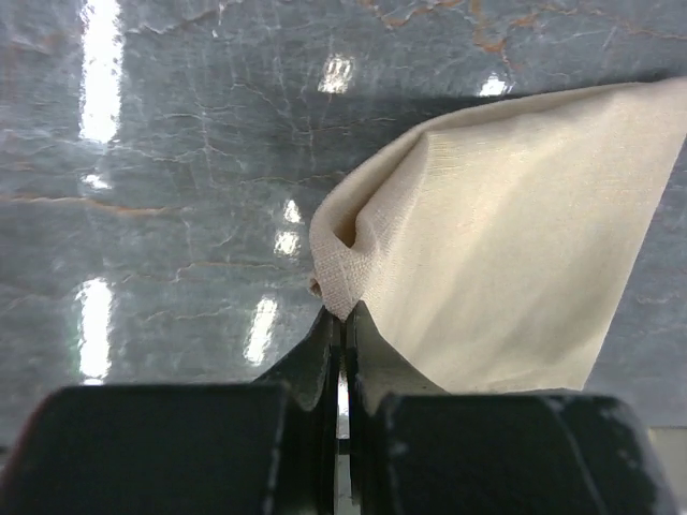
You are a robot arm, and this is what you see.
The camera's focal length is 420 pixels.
[INFO] the cloth located at (505, 247) to pixel (131, 339) dist: 0.222 metres
[INFO] pixel (515, 322) to pixel (571, 342) dist: 0.056 metres
[INFO] pixel (631, 117) to pixel (486, 347) dist: 0.167 metres
[INFO] pixel (453, 108) to pixel (469, 76) dist: 0.016 metres
[INFO] farther object (the cloth located at (505, 247) | pixel (571, 342)): pixel (571, 342)
[INFO] pixel (515, 322) distance to camera: 0.294 metres
[INFO] pixel (469, 76) distance from viewpoint: 0.194 metres
[INFO] nearer to lens (pixel (631, 117) / pixel (486, 347)): pixel (631, 117)
